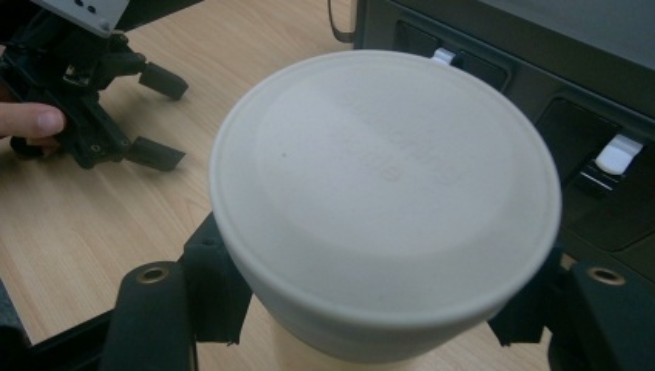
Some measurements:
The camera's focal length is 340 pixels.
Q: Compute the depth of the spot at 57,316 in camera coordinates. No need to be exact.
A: 212 mm.
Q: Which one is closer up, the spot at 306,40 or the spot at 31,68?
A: The spot at 31,68.
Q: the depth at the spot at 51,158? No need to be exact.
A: 289 mm.
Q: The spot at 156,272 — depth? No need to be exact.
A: 73 mm.
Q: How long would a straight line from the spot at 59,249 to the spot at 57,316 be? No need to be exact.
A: 50 mm.
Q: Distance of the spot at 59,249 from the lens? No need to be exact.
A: 238 mm.
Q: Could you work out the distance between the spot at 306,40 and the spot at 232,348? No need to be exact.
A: 334 mm.
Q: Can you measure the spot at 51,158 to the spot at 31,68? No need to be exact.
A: 104 mm.
